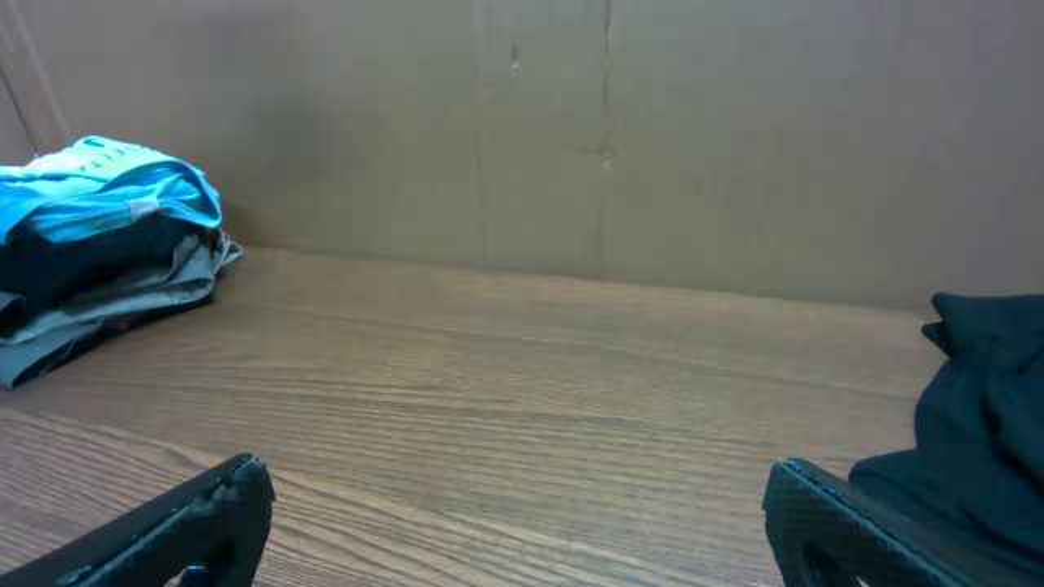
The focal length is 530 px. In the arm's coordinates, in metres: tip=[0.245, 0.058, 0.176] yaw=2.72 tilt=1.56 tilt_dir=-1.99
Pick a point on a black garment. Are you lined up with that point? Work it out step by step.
Black garment: at (963, 483)
Spot straight below the gripper: below the picture
Offset right in the picture ≈ 0.270 m
Offset up in the picture ≈ 0.173 m
Picture right, in the arm's axes = (cos(yaw), sin(yaw)) = (cos(2.72), sin(2.72)) = (-0.912, 0.409)
Picture up, in the arm's axes = (-sin(yaw), cos(yaw)) = (-0.409, -0.912)
Move = offset right × picture right + offset up × picture up = 0.270 × (-0.912, 0.409) + 0.173 × (-0.409, -0.912) = (-0.317, -0.047) m
Goal = tip + move = (0.245, 0.058) + (-0.317, -0.047) = (-0.072, 0.011) m
Distance to move = √((-0.317)² + (-0.047)²) = 0.320 m
Lined up (within 0.02 m)? 0.320 ≥ 0.02, so no
